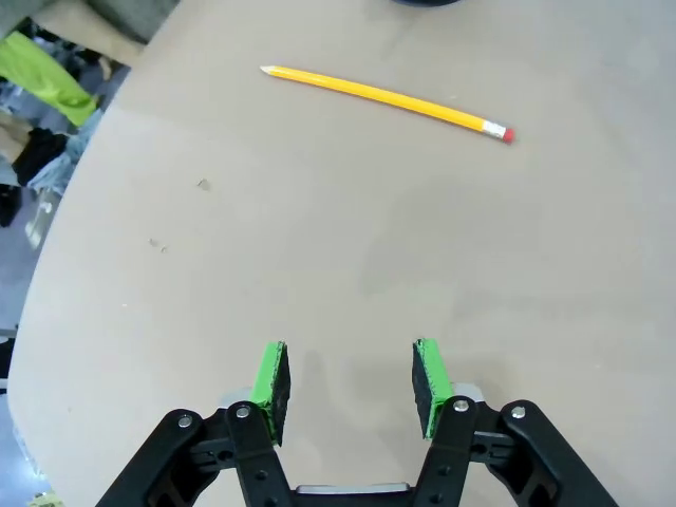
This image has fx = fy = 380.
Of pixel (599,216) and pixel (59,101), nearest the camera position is pixel (599,216).
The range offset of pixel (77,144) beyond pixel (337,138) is one thousand four hundred fifty-four millimetres.
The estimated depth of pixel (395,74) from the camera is two hundred nineteen millimetres.
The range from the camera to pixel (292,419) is two hundred four millimetres.
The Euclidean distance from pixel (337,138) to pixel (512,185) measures one hundred six millimetres.
